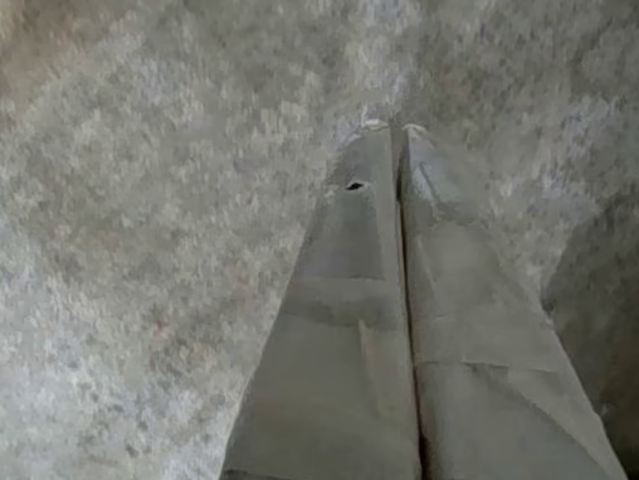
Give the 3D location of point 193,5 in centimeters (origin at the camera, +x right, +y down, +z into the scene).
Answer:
(-7.5, -13.9, 47.5)

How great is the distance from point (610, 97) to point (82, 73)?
0.318 metres

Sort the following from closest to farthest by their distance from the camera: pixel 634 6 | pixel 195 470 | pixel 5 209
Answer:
1. pixel 634 6
2. pixel 5 209
3. pixel 195 470

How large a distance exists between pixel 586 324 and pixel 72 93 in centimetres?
35.1

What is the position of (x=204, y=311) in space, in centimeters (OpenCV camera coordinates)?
(-7.4, 4.5, 52.4)

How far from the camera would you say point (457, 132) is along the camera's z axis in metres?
0.487

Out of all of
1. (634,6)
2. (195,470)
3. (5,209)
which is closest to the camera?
(634,6)

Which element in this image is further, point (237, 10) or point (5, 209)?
point (5, 209)

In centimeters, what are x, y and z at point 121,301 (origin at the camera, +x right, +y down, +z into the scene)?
(-12.7, 3.9, 52.4)

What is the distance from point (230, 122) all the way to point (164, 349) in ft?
0.506

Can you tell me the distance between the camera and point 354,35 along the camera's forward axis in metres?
0.477

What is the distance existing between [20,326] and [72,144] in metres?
0.127

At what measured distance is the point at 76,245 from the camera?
516 mm

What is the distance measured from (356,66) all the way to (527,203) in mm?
134

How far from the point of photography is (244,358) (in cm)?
53.3

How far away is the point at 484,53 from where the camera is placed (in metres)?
0.478

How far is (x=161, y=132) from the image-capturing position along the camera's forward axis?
49.5 cm

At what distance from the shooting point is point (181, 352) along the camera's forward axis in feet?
1.745

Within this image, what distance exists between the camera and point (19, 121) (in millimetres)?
497

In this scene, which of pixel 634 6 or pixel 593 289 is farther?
pixel 593 289

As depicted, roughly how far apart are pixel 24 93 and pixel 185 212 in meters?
0.121

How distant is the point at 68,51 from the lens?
48.5 cm
